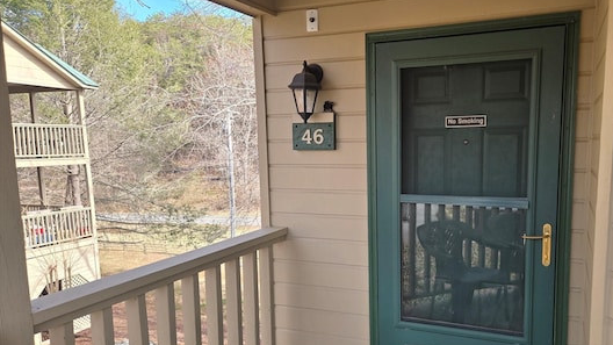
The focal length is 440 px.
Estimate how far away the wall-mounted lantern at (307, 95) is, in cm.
235.0
